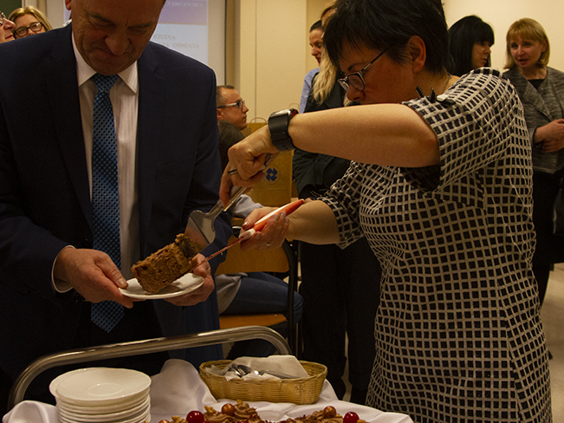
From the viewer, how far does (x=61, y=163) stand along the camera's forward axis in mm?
1426

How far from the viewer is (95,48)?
1.38 m

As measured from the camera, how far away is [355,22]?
128cm

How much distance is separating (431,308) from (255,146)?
1.62ft

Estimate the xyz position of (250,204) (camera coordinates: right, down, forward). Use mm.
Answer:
(-158, -38, 3277)

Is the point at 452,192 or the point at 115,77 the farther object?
the point at 115,77

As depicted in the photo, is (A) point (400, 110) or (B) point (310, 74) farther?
(B) point (310, 74)

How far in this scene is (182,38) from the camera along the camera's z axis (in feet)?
31.9

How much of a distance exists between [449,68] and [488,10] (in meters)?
6.83

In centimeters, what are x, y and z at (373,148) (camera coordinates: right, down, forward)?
(15, -10, 105)

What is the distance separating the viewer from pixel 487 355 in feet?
4.19

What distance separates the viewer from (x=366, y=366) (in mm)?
3067

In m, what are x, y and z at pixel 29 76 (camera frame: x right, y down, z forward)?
(-0.56, -0.30, 1.43)

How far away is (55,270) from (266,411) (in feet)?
1.68

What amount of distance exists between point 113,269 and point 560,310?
164 inches

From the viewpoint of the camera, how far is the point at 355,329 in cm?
304

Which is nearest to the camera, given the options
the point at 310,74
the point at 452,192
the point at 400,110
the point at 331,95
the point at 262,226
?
the point at 400,110

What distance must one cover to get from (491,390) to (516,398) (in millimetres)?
52

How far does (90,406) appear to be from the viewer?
45.8 inches

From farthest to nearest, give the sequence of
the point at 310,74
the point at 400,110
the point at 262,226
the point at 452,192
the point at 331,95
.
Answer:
the point at 310,74
the point at 331,95
the point at 262,226
the point at 452,192
the point at 400,110

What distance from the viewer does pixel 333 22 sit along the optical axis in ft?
4.36

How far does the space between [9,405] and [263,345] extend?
1.68 meters

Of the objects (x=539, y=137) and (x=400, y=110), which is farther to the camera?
(x=539, y=137)
